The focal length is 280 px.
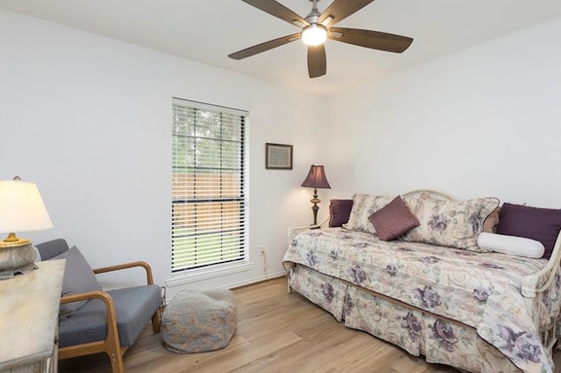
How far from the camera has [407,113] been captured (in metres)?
3.27

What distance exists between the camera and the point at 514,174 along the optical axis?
246 cm

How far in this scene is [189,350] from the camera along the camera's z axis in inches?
83.2

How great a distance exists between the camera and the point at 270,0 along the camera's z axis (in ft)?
5.07

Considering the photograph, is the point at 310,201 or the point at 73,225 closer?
the point at 73,225

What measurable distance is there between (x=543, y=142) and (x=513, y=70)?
0.69 meters

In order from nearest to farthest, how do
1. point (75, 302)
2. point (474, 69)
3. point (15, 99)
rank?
point (75, 302) < point (15, 99) < point (474, 69)

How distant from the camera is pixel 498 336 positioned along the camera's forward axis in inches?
61.6

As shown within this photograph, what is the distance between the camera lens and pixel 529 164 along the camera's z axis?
2.38 meters

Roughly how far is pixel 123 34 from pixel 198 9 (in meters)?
0.88

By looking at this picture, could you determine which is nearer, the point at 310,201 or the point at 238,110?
the point at 238,110

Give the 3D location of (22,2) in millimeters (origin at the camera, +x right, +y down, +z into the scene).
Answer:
(-1909, -1365, 2111)

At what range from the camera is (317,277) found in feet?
9.38

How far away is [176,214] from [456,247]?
8.94 feet

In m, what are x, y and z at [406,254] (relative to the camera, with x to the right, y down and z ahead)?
(1.00, 0.54, 2.22)

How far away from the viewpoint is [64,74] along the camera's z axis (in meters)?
2.41

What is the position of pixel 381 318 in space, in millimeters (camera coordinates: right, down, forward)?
(810, 1063, 2253)

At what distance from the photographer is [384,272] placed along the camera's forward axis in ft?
7.29

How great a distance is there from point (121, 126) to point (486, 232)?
11.1 ft

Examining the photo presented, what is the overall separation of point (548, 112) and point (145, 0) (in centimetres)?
327

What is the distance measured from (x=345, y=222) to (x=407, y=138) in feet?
4.02

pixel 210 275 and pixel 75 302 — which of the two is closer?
pixel 75 302

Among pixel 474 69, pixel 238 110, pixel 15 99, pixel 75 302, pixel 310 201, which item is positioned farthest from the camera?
pixel 310 201
